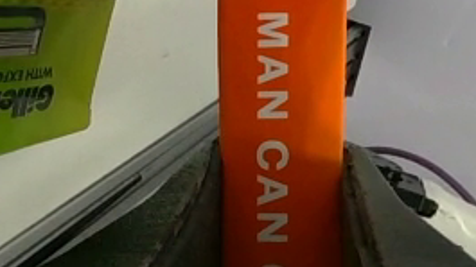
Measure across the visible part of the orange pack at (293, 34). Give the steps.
Physical size: about 2.3 cm
Edges: (220, 34), (343, 34)
Size in the image = 343 - 220 = 123 px
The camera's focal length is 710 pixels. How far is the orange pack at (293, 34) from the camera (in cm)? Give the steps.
Depth = focal length * physical size / size in the image = 710 * 2.3 / 123 = 13.3 cm
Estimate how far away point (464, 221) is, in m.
0.525
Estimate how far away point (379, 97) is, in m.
0.875
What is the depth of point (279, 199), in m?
0.129
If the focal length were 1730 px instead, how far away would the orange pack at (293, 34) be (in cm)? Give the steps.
Depth = focal length * physical size / size in the image = 1730 * 2.3 / 123 = 32.3 cm
